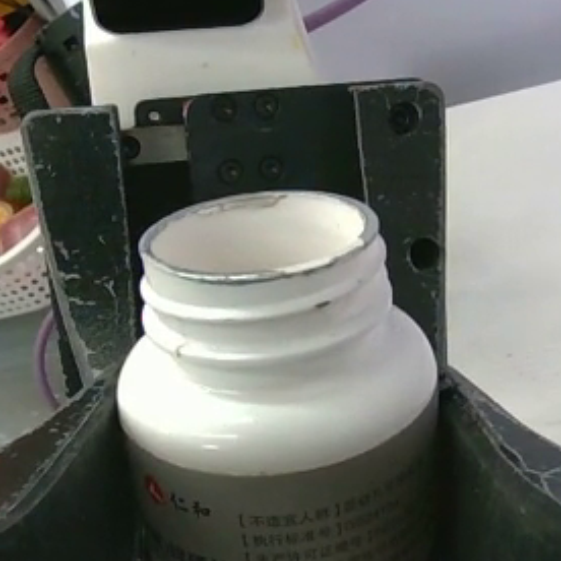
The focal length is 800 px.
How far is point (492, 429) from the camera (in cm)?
10.9
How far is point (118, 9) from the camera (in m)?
0.185
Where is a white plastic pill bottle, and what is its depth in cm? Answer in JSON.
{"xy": [279, 385], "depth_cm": 10.6}
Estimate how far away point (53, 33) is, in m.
0.248
